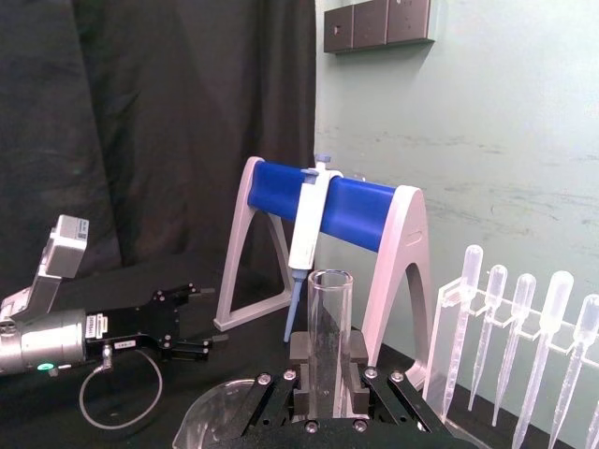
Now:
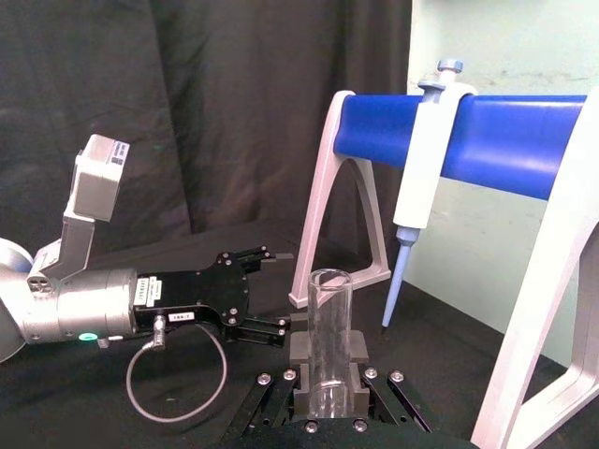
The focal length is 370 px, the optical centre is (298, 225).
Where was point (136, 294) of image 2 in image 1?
[86, 329]
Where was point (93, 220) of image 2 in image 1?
[60, 277]
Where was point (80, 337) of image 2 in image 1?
[39, 367]
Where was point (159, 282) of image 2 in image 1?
[105, 318]
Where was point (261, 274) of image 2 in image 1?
[189, 306]
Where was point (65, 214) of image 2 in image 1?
[39, 274]
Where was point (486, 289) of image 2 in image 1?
hidden
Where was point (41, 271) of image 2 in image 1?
[10, 317]
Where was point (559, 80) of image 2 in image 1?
[421, 144]
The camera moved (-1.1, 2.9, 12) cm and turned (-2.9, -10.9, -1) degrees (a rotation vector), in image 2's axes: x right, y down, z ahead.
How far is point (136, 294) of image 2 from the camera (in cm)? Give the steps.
Same point in image 1: (86, 329)
Lens distortion: small
Without the rotation = (86, 329) rotated by (2.9, 10.9, 1) degrees = (172, 299)
Disparity in x = 172 - 136 = 36 px
Pixels from centre = 172 - 298 = -126 px
Depth = (focal length * move right - pixels from centre * move ahead) / disparity = (370 * (-1.1) - (-126) * 12) / 36 = (-407 - (-1512)) / 36 = 1105 / 36 = 30.7 cm
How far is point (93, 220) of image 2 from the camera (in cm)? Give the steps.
Same point in image 1: (60, 277)
Lens distortion: small
Without the rotation = (60, 277) rotated by (2.9, 10.9, 1) degrees = (150, 251)
Disparity in x = 150 - 93 = 57 px
Pixels from centre = 150 - 298 = -148 px
Depth = (focal length * move right - pixels from centre * move ahead) / disparity = (370 * (-1.1) - (-148) * 12) / 57 = (-407 - (-1776)) / 57 = 1369 / 57 = 24.0 cm
